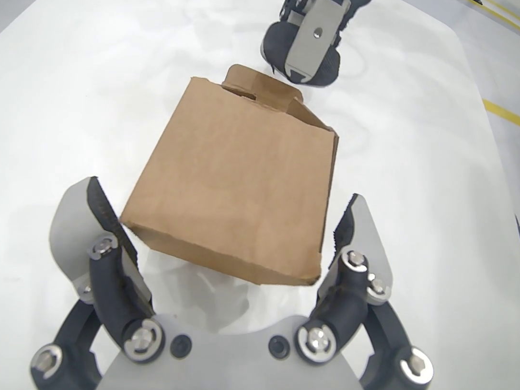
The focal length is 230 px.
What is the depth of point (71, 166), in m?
0.164
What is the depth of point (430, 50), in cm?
34.0
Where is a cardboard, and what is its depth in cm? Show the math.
Position in the image: (230, 192)
Edge pixels: (157, 144), (327, 201)
Span in the image = √((327 − 157)² + (201 − 144)²) = 179 px
Actual span ≈ 7.7 cm
Depth = focal length × actual span ÷ span in the image = 230 × 7.7 ÷ 179 = 9.9 cm
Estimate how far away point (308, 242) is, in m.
0.091
